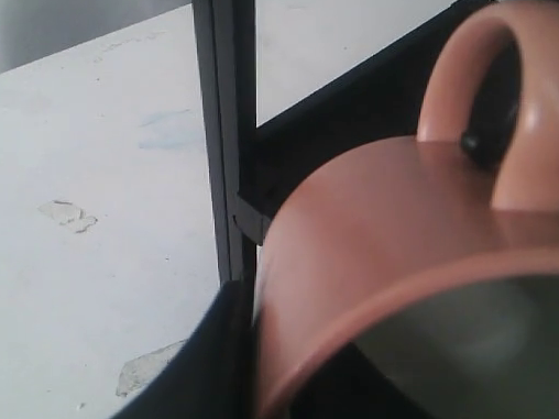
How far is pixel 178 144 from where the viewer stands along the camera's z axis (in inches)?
20.68

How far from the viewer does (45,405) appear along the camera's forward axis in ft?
1.164

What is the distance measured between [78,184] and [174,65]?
204 millimetres

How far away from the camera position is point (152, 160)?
1.672ft

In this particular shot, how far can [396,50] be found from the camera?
1.049 feet

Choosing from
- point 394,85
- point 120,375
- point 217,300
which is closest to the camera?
point 217,300

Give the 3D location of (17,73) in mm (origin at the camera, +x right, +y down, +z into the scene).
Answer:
(-294, -153, 595)

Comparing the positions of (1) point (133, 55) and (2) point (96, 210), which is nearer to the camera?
(2) point (96, 210)

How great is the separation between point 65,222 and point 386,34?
1.496ft

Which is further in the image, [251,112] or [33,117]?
[33,117]

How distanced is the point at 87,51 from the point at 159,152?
207mm

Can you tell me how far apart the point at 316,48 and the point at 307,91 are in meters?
0.091

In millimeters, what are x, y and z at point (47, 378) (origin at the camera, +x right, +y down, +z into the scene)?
(-154, 112, 366)

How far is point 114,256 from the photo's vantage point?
0.434 m

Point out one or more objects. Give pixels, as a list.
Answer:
- rack hook [471,142]

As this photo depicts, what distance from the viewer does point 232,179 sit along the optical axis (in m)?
0.245

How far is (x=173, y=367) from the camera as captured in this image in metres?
0.083

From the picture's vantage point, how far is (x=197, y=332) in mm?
93
